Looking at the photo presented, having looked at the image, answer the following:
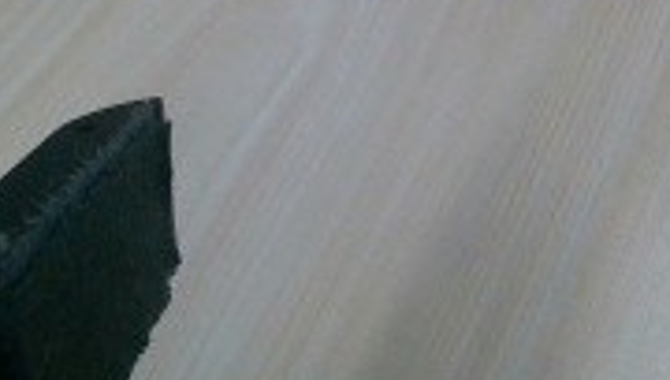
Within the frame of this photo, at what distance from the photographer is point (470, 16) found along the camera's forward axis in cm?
23.2

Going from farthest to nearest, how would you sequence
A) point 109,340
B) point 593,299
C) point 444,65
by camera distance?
point 444,65, point 593,299, point 109,340

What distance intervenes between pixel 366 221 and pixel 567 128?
61 mm

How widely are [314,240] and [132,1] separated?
92 mm

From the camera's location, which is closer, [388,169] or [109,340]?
[109,340]

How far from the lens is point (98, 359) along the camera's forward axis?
0.08 m

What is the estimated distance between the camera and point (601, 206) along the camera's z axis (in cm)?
20.7

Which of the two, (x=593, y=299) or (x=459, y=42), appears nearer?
(x=593, y=299)

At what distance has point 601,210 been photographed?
20.6 cm

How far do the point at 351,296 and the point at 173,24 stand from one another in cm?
9.5

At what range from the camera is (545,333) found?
195mm

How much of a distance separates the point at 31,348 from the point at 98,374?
0.040ft

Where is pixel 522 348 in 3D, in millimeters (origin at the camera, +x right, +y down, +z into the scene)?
(45, 37, 194)

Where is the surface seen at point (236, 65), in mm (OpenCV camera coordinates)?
(-27, -35, 228)

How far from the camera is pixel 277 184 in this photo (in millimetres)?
213

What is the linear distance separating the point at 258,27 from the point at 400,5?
42 millimetres

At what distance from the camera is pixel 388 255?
0.20 meters

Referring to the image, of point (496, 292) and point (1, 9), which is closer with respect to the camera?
point (496, 292)

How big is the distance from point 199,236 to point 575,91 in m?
0.11

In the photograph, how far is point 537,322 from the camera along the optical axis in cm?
19.6

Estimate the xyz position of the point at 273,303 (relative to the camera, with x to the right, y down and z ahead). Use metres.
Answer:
(-0.014, 0.027, 0.201)

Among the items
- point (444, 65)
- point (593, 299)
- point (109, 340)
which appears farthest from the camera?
point (444, 65)

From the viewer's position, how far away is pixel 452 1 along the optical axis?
234 millimetres
